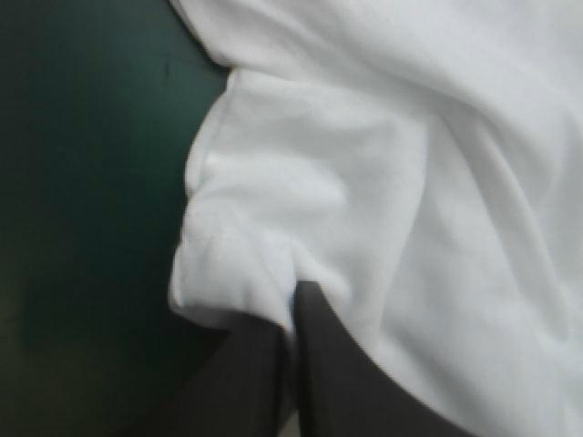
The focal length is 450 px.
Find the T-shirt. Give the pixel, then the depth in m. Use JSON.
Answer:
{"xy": [392, 181], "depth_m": 0.121}

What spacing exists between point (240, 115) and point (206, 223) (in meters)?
0.03

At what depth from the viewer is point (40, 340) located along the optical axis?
0.373 ft

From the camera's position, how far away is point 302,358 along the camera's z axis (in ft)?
0.29

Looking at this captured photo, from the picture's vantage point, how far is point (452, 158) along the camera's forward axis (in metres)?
0.13

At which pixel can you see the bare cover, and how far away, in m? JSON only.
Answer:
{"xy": [241, 187], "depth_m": 0.115}

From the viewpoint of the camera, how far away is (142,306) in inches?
4.63

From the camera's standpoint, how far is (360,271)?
0.12m

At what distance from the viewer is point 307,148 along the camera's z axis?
0.12 metres

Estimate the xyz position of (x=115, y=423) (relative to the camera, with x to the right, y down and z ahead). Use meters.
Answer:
(-0.045, 0.060, 0.120)

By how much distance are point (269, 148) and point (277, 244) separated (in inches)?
0.99

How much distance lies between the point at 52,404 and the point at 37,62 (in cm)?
8.5

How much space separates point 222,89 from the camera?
11.6cm

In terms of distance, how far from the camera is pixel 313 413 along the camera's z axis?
0.07 metres

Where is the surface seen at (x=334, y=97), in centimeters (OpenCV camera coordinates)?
(1.2, -2.6, 11.9)

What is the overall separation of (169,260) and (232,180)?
0.088 feet
